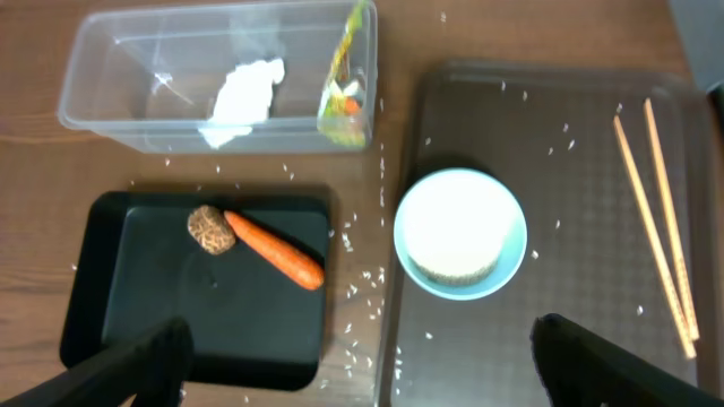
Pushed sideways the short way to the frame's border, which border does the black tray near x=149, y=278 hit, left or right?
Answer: left
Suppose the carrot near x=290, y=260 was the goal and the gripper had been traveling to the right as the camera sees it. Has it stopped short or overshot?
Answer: overshot
